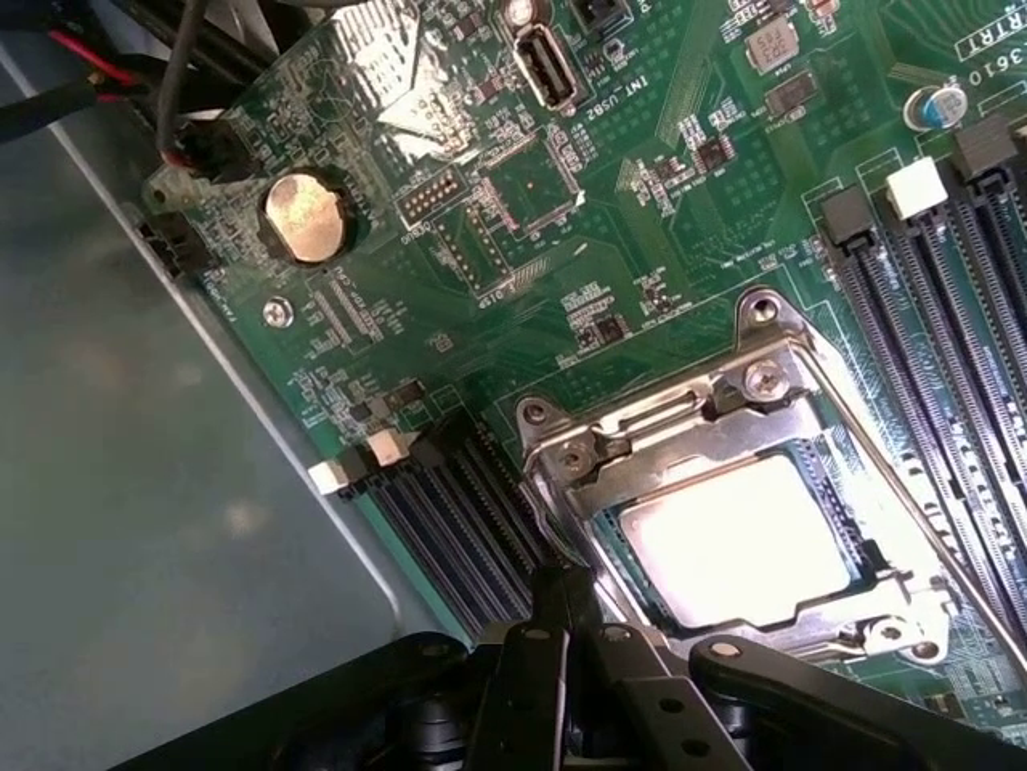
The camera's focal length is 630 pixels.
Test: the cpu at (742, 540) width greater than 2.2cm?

Yes

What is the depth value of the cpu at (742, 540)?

15cm

